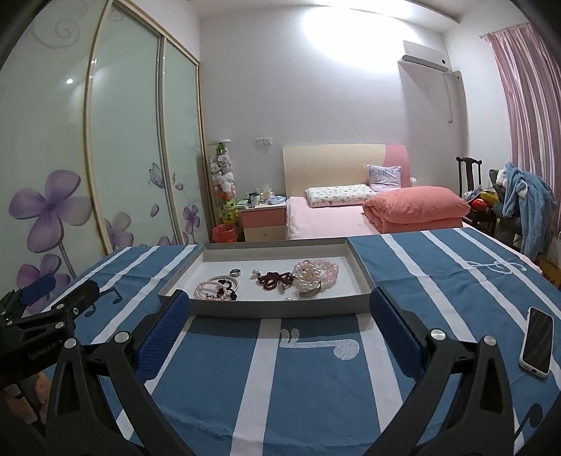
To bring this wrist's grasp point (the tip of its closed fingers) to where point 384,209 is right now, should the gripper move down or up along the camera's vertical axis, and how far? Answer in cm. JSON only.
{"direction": "up", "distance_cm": 14.7}

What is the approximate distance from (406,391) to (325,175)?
7.448 ft

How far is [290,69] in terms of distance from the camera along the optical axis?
1973mm

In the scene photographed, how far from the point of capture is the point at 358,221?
1.531m

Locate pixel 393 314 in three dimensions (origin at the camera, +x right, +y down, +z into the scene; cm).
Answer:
(4.8, 3.7, 7.8)

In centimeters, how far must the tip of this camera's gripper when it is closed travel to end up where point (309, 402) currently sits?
13.7

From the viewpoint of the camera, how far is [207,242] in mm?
2265

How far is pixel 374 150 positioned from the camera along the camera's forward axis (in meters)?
2.159

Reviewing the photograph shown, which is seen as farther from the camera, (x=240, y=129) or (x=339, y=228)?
(x=240, y=129)

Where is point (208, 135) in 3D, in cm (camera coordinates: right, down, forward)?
(-82.7, -105.4, 223.0)

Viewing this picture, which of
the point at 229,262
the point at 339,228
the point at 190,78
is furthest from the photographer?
the point at 190,78

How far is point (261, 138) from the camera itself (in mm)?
2239

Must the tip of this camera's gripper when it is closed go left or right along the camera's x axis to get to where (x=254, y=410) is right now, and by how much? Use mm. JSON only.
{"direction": "left", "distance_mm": 26}

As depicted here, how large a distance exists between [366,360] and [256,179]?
7.600ft

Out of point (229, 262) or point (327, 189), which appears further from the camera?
point (327, 189)

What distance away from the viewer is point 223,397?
0.165 metres

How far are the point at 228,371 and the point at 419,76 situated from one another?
3.297 metres

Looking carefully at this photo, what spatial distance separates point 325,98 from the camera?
206.8cm

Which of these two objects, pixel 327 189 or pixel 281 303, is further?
pixel 327 189

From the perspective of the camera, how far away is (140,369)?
0.052 metres

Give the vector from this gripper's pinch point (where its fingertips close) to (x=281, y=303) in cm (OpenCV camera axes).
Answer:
(0.0, 6.1, 13.9)

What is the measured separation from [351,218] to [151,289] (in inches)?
58.21

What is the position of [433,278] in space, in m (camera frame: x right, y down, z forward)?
(0.274, 0.091, 0.311)

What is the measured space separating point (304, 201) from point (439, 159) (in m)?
1.943

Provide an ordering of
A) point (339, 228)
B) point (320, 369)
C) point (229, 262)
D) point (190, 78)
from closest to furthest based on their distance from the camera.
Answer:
point (320, 369), point (229, 262), point (339, 228), point (190, 78)

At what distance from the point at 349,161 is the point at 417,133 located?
41.82 inches

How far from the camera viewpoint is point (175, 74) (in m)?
1.468
